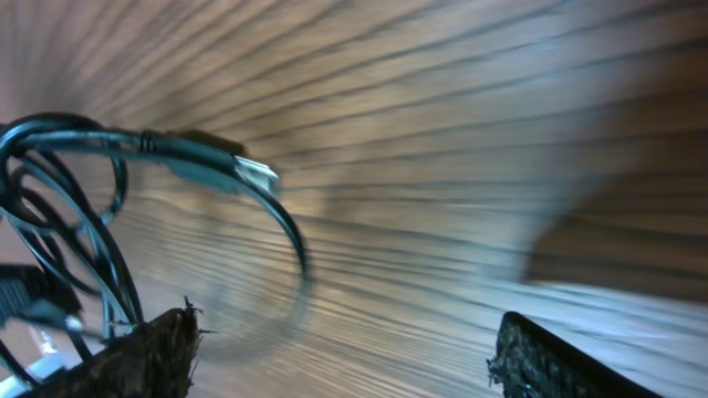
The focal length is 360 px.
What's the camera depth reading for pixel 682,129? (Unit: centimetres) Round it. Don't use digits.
seven centimetres

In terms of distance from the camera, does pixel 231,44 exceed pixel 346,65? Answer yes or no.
yes

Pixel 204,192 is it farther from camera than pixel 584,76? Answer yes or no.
yes

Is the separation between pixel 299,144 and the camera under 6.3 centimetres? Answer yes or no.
no

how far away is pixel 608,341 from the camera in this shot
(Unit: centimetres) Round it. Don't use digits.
ten centimetres

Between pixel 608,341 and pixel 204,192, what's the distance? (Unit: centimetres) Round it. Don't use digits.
seventeen centimetres

